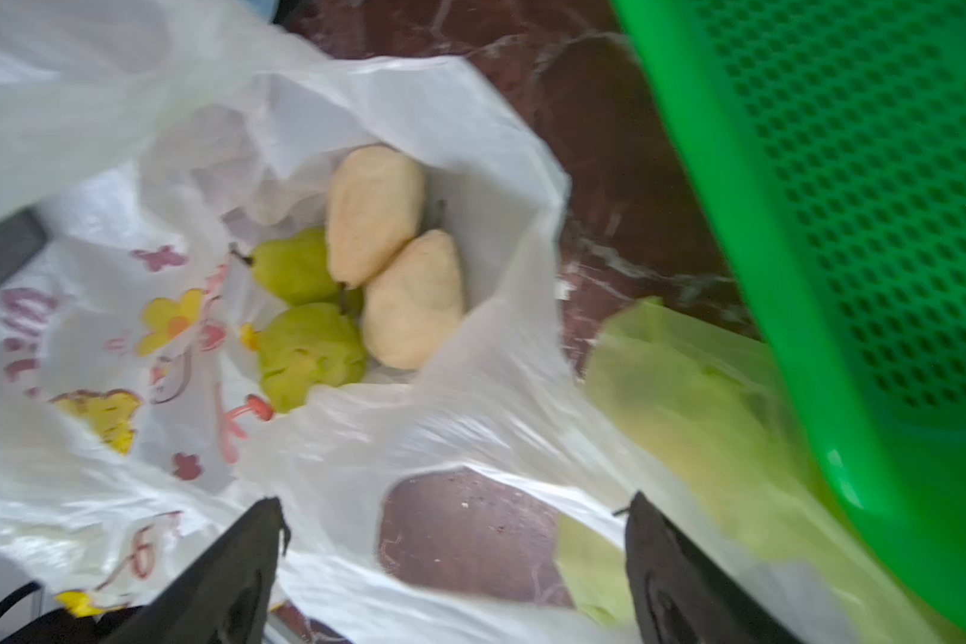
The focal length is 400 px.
Q: For the longest reach from an image edge to the green basket located at column 838, row 49, should the arm enter from the left or right edge?
1) left
2) right
A: 1)
Q: If the arm reached for the image centre instead of the white plastic bag located at column 117, row 313, which way would it be off from the white plastic bag located at column 117, row 313, right or left?
1) right
2) left
A: 1)
Q: Were the photo reflected across its horizontal midline, where would the white plastic bag located at column 117, row 313 end up, right or left?
1) right
2) left
A: 2)
